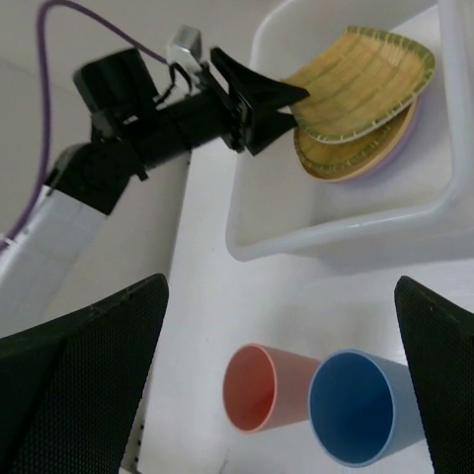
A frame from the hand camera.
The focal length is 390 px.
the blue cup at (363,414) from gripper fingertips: 27 centimeters.
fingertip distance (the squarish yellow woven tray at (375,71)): 43 centimeters.
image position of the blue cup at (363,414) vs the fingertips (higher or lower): Lower.
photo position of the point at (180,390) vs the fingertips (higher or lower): Lower.
